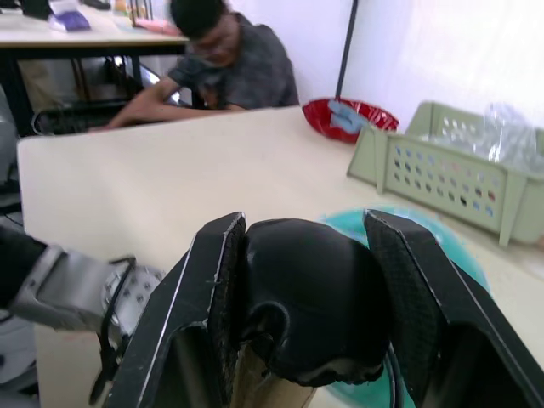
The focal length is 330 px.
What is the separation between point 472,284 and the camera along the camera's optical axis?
61mm

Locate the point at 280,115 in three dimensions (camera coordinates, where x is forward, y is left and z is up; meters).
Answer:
(0.886, -0.020, 0.226)

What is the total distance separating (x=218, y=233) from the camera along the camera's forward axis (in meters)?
0.074

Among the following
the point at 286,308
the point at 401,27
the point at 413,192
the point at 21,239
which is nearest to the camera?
the point at 286,308

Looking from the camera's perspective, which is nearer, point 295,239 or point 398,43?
point 295,239

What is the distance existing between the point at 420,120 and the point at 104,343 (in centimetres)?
70.0

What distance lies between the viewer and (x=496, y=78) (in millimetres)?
686

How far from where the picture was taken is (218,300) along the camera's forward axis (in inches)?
2.38

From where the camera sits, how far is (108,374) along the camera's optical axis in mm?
270

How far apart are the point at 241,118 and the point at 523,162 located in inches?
23.56

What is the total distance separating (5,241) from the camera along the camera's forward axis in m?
0.266

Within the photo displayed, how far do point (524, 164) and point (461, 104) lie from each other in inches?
12.90

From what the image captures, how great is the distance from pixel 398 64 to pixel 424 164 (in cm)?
46.5

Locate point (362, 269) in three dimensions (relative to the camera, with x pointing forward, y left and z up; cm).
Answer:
(7.8, -2.1, -1.6)

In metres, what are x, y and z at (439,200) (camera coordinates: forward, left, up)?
(0.524, -0.265, 0.000)

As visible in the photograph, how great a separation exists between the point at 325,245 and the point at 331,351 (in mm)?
25

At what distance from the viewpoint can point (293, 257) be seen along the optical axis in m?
0.076

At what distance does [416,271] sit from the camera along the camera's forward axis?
63 mm

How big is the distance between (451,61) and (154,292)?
0.883 metres

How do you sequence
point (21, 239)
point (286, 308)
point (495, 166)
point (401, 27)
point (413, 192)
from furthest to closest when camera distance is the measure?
point (401, 27), point (413, 192), point (495, 166), point (21, 239), point (286, 308)

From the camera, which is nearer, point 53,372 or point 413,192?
point 53,372

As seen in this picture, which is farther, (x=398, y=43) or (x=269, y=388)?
(x=398, y=43)

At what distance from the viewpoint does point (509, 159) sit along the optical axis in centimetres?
48.8
